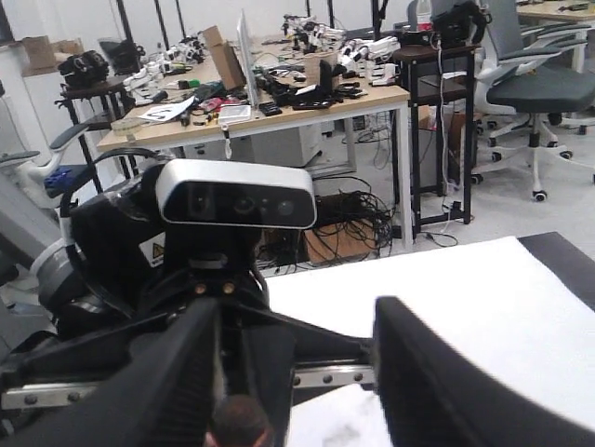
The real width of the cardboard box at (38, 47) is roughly 0.22 m.
